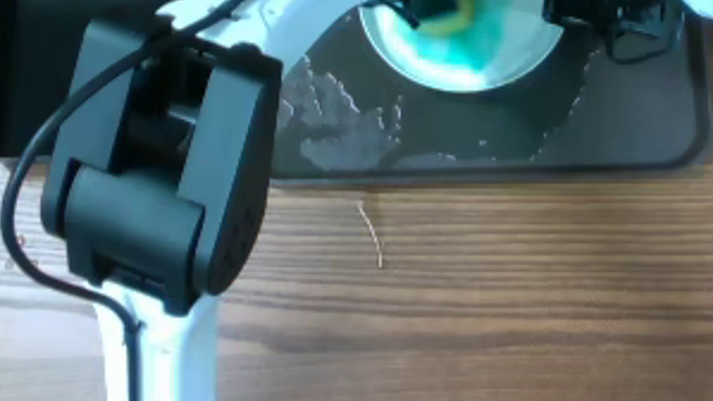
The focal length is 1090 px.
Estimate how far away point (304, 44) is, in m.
0.605
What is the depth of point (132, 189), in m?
0.518
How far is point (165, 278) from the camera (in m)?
0.527
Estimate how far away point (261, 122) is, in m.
0.511
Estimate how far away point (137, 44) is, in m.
0.507
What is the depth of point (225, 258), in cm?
52.7
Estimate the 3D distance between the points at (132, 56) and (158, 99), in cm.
4.9
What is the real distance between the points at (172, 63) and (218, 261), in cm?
10.0
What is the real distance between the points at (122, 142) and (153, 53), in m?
0.046
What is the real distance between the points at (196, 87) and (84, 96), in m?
0.053
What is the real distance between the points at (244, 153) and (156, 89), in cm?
7.7
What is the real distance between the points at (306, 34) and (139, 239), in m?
0.149
